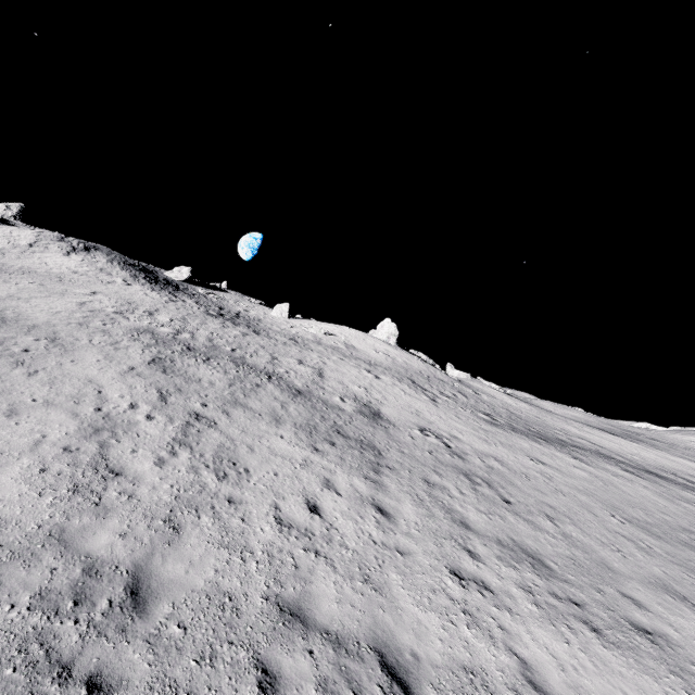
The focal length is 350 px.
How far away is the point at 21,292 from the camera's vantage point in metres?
20.5

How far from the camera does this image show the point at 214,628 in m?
5.16

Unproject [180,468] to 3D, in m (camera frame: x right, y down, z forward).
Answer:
(-4.26, 3.09, 8.88)

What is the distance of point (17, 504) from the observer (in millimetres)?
6328

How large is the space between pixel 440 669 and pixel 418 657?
35 centimetres

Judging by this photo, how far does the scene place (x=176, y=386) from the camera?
1420cm

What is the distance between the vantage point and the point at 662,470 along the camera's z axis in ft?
80.4

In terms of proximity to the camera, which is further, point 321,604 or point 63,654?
point 321,604

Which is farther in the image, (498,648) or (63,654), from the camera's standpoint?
(498,648)

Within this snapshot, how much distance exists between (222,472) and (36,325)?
1384 centimetres

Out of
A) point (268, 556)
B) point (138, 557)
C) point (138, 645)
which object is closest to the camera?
point (138, 645)

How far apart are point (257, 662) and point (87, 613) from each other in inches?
97.3

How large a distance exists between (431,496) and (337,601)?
5.52m

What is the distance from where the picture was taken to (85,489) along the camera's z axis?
7207 millimetres

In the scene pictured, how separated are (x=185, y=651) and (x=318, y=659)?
189 cm

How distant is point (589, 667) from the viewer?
6.34 meters

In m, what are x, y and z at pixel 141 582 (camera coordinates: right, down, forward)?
(-3.29, 3.76, 5.56)

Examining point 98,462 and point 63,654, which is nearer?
point 63,654

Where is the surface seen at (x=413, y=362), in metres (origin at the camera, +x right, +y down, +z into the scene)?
(7.20, 1.61, 38.09)

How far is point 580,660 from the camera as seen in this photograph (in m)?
6.43

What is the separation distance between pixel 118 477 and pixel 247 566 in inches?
149

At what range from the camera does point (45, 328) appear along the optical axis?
1611 cm

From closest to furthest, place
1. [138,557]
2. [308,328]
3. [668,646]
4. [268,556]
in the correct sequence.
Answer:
[138,557] < [268,556] < [668,646] < [308,328]
